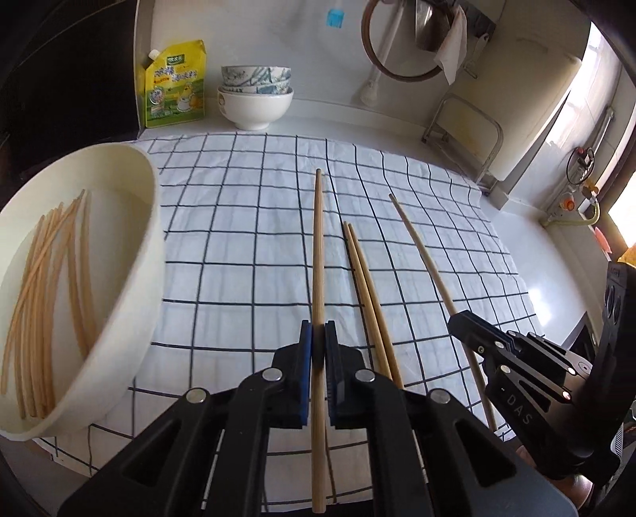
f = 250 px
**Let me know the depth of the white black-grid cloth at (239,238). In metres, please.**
approximately 0.229 meters

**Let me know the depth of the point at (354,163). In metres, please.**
approximately 0.356 meters

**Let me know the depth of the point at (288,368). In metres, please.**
approximately 0.081 meters

